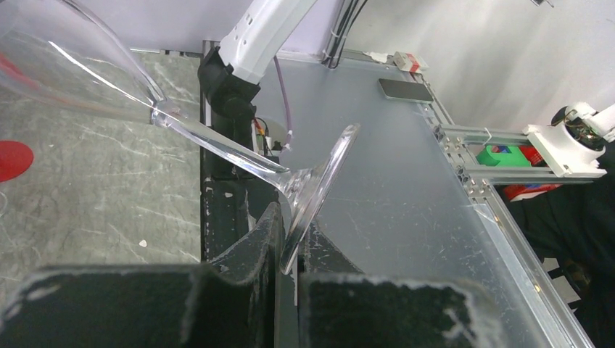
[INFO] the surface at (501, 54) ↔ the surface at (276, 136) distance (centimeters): 110
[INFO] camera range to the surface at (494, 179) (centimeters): 67
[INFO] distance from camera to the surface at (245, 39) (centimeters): 40
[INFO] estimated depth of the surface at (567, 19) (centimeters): 116
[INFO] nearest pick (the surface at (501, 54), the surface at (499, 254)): surface at (499, 254)
